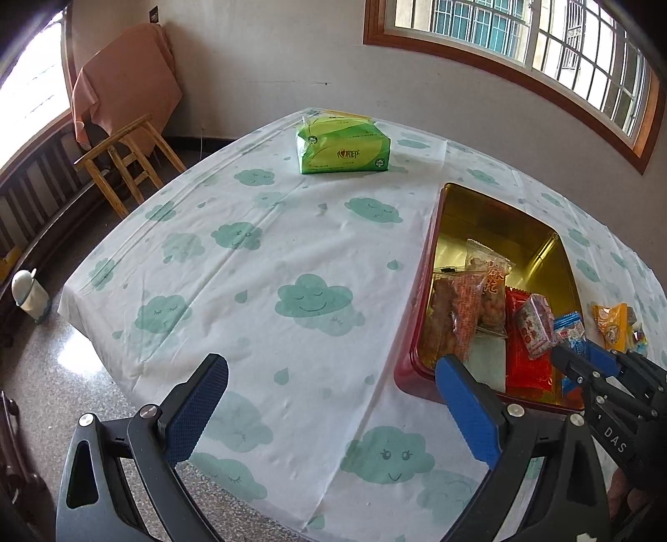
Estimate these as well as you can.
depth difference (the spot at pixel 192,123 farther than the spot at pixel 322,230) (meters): 1.31
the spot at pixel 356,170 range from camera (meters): 0.35
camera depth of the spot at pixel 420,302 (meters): 0.18
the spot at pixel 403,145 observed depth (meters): 0.44
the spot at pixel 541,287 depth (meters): 0.24
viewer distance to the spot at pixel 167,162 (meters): 1.69
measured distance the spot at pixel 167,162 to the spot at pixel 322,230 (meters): 2.21
